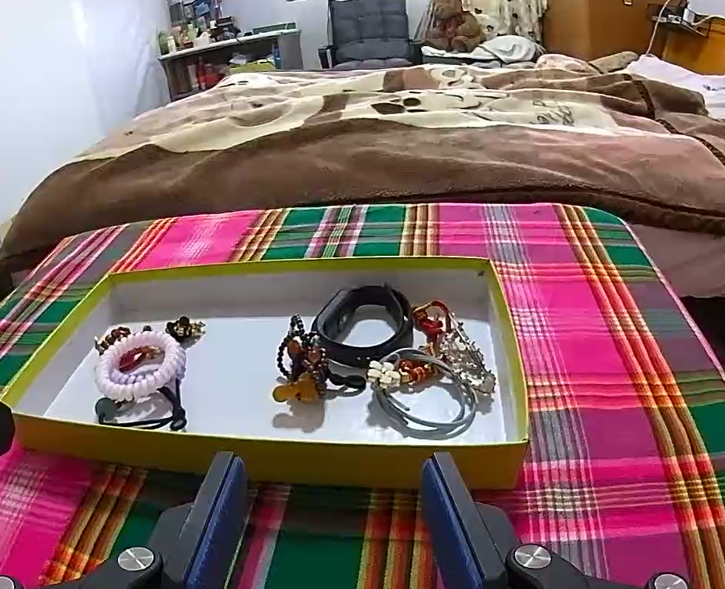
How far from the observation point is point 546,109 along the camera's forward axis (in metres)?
1.044

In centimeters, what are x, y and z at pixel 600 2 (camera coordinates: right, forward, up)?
(109.2, 169.9, 134.8)

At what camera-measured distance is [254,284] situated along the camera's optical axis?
0.324m

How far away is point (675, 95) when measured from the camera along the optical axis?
42.50 inches

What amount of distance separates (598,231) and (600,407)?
0.220 meters

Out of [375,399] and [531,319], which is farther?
[531,319]

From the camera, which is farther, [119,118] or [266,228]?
[119,118]

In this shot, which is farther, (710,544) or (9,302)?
(9,302)

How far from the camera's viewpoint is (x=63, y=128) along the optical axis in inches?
65.82

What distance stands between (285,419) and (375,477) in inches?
2.58

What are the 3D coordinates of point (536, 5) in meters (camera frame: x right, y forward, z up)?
(1.025, 2.306, 1.694)

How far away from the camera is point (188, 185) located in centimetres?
77.5

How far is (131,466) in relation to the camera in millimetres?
217

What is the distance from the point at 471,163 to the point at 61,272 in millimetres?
613

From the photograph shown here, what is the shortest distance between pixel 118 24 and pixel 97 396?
249.0 cm

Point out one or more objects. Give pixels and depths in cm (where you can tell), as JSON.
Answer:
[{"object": "pink spiral band", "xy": [139, 368]}, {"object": "black wristband", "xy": [362, 325], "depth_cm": 30.1}, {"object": "shallow yellow-rimmed tray", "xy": [271, 450], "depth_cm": 18.9}, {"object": "amber bead bracelet", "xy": [302, 368]}]

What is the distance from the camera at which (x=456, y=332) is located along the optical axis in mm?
268

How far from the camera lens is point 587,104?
1076 mm
